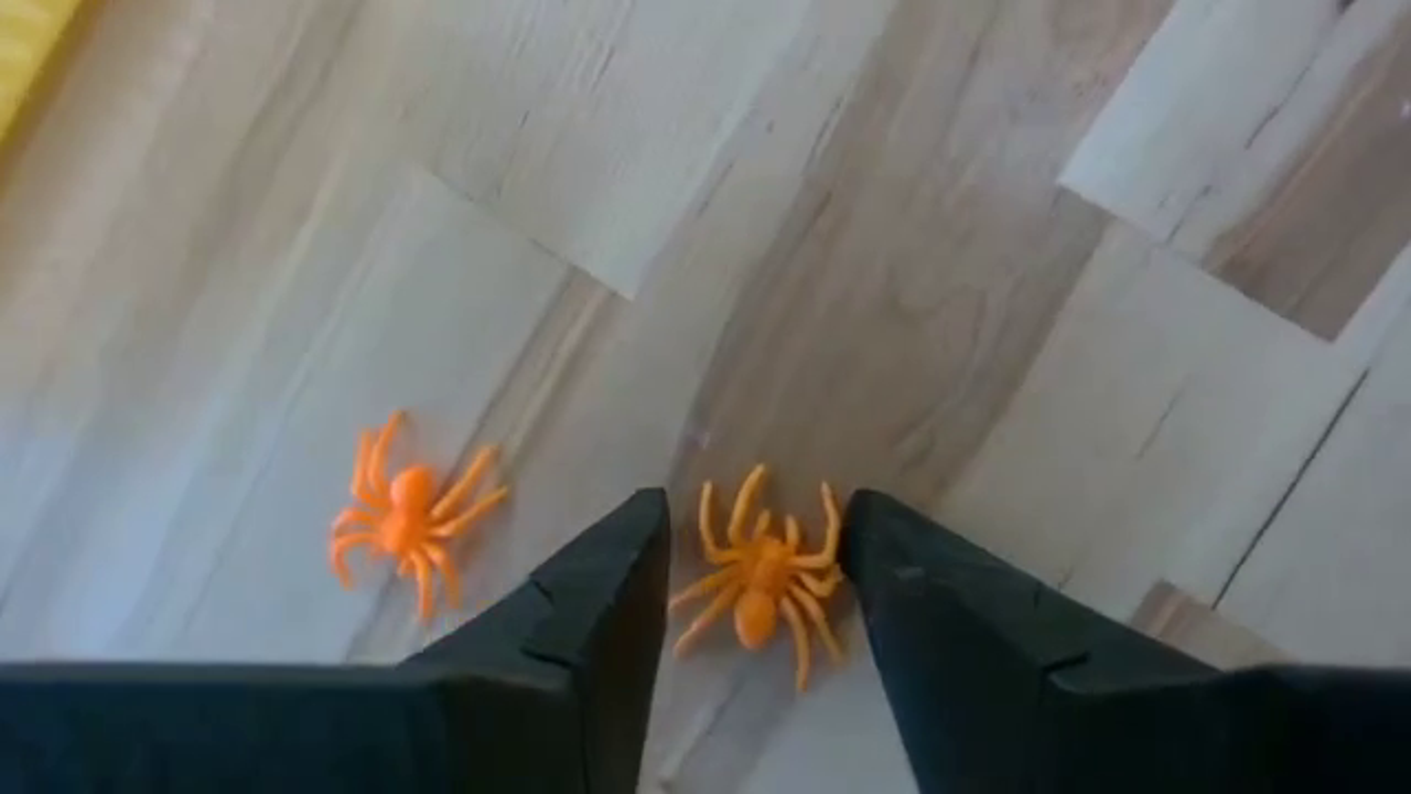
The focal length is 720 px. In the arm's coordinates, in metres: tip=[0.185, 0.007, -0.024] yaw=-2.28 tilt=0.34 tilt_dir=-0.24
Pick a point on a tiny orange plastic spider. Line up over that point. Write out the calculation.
Tiny orange plastic spider: at (759, 583)
Where the gripper would land: (775, 527)
Gap right in the image ~ -0.001 m
Gap up in the image ~ -0.005 m
Image right, in the arm's axes = (cos(yaw), sin(yaw)) = (cos(-2.28), sin(-2.28)) = (-0.651, -0.759)
Image up, in the arm's axes = (-sin(yaw), cos(yaw)) = (0.759, -0.651)
Move = gap right * image right + gap up * image up = -0.001 * (-0.651, -0.759) + (-0.005) * (0.759, -0.651) = (-0.003, 0.004) m
New position = tip + move = (0.185, 0.007) + (-0.003, 0.004) = (0.182, 0.011) m
Distance to move = sqrt((-0.003)**2 + 0.004**2) = 0.005 m
Lined up already (within 0.02 m)? 0.005 < 0.02, so yes
